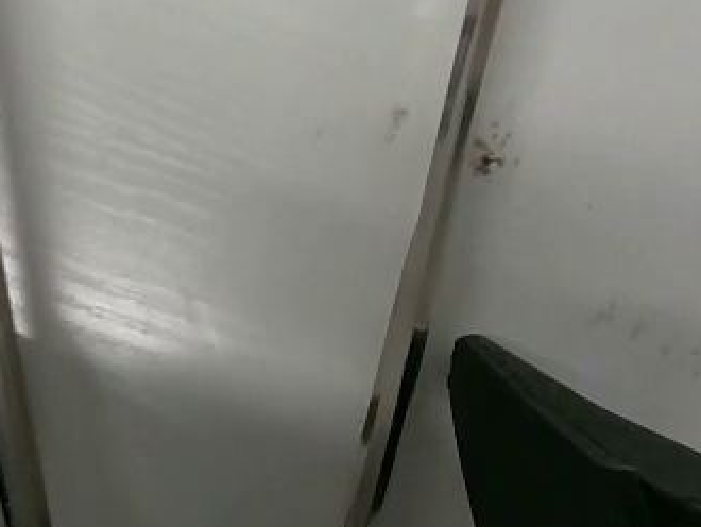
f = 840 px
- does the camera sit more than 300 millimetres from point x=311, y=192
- no
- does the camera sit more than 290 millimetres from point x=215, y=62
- no
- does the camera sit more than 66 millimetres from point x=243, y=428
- yes
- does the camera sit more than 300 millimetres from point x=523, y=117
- no
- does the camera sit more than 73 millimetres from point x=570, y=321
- yes
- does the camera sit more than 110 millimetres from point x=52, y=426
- yes
